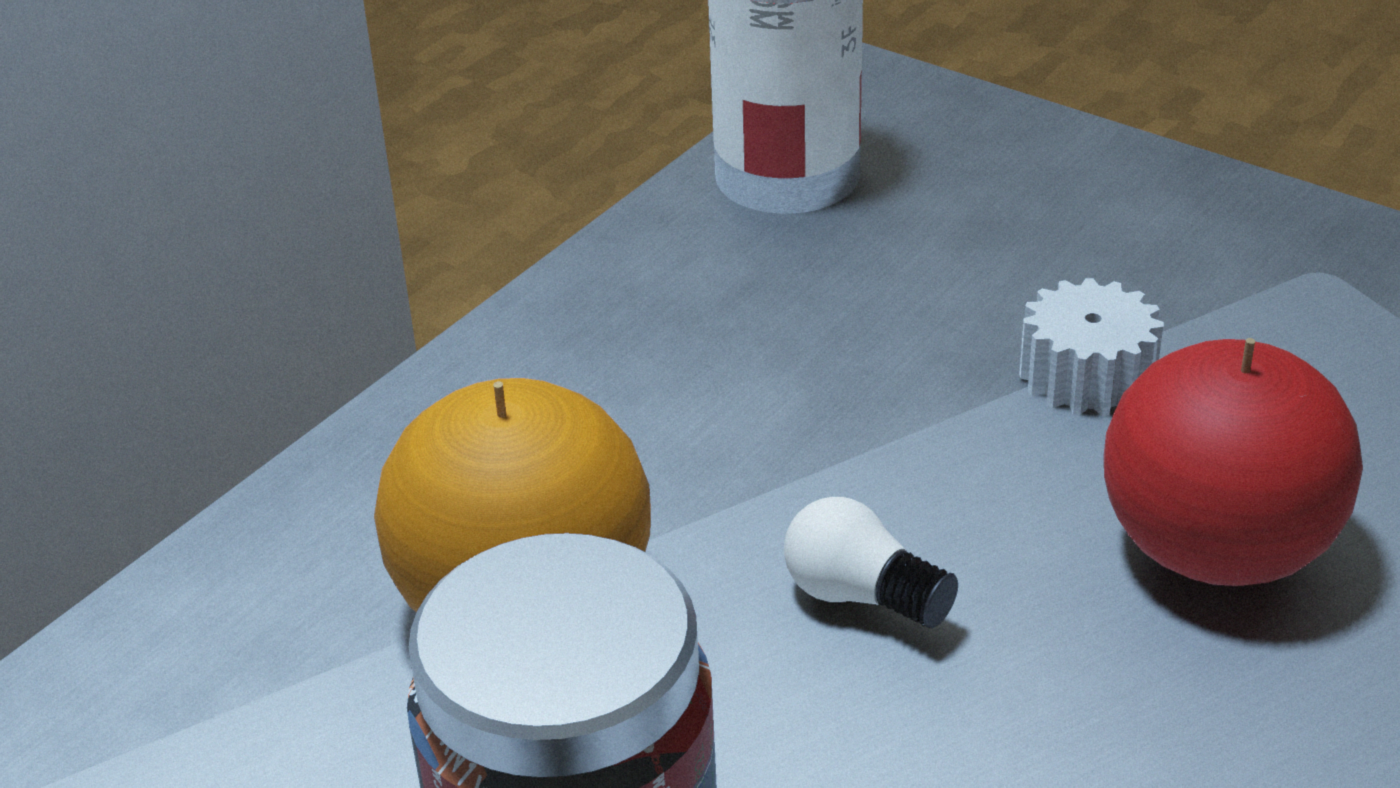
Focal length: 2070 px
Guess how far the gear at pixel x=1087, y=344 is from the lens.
approximately 641 mm
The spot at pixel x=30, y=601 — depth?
approximately 1001 mm
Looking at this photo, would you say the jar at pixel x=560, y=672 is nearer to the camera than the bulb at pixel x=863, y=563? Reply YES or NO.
YES
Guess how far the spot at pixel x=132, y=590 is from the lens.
approximately 604 mm
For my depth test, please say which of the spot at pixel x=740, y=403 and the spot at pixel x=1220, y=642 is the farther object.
the spot at pixel x=740, y=403
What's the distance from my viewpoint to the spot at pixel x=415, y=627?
approximately 435 mm
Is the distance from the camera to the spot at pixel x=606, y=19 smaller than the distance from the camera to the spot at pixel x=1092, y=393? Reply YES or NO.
NO
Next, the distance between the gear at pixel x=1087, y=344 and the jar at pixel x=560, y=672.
approximately 274 mm
